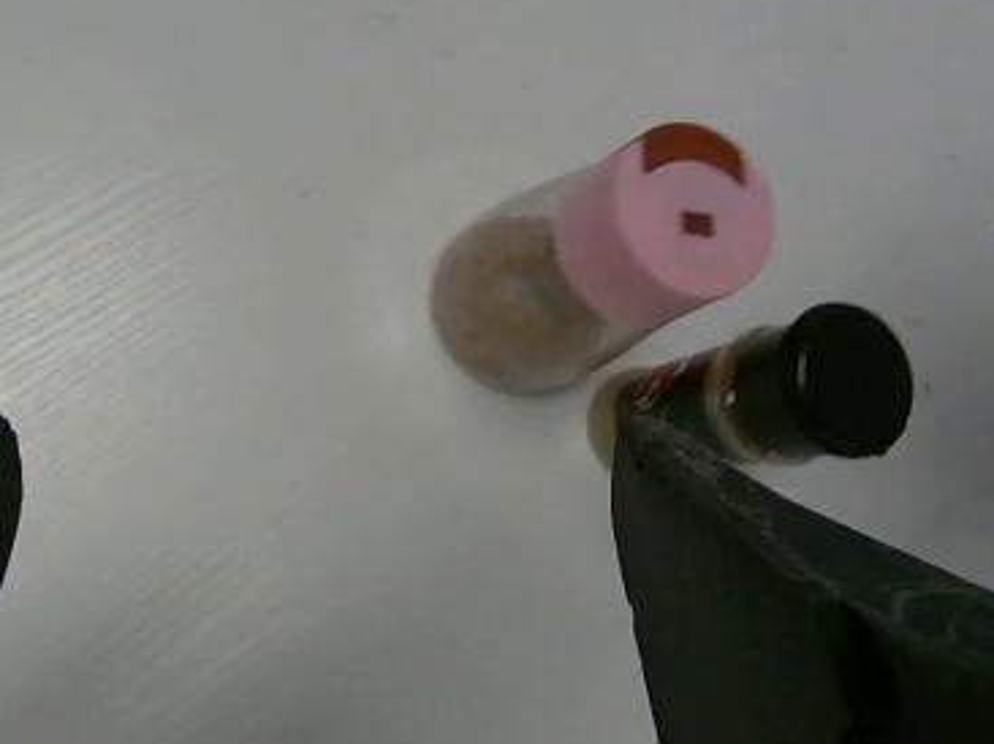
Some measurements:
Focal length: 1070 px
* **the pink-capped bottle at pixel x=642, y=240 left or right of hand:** Right.
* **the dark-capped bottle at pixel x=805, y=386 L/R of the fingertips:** Right.
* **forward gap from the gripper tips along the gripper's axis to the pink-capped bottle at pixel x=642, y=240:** 9.8 cm.
